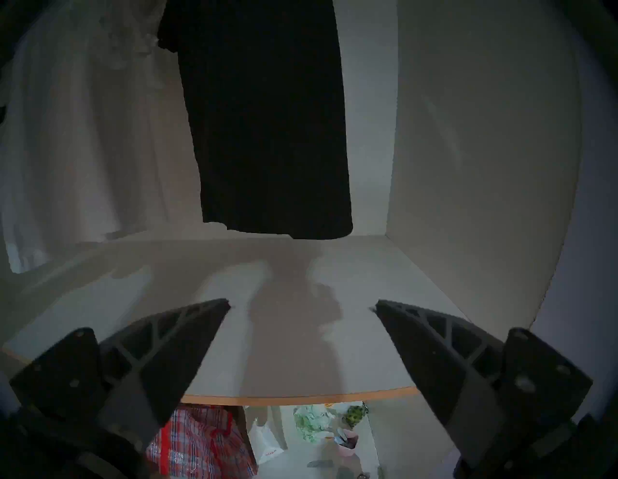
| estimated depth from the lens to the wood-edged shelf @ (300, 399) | 268 mm |
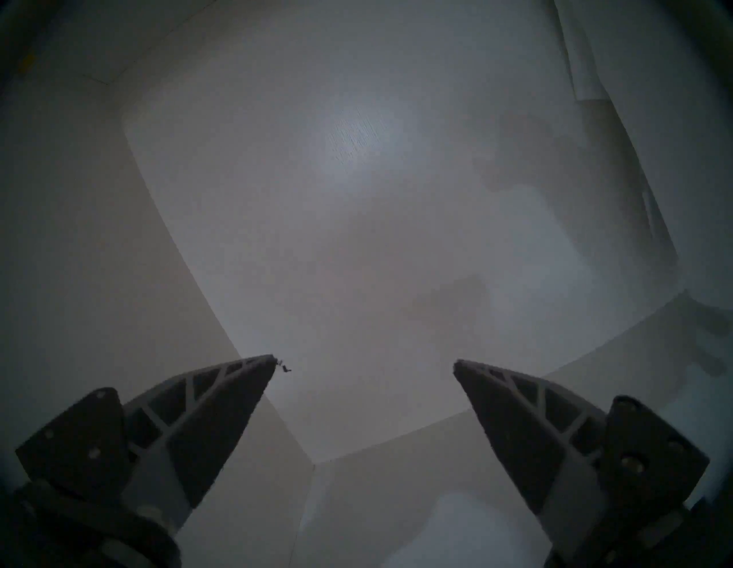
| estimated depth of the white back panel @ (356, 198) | 476 mm |
